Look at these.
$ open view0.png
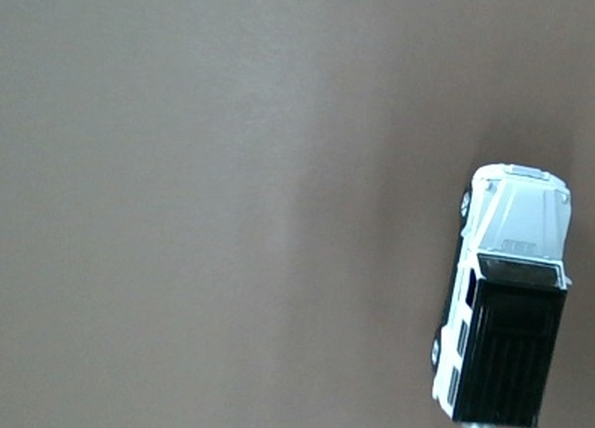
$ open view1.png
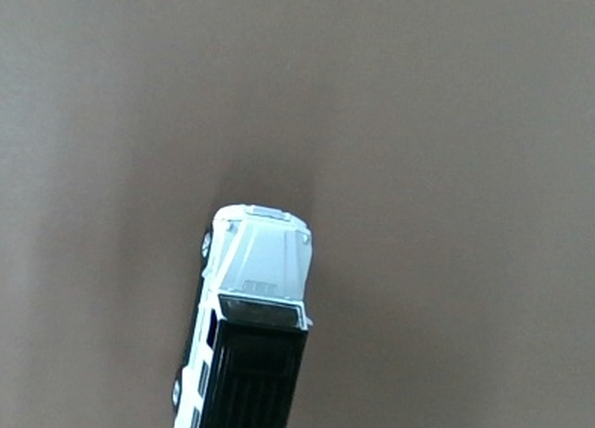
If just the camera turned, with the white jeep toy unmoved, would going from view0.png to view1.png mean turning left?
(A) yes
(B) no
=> (B) no
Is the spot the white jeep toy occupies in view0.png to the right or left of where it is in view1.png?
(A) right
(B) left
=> (A) right
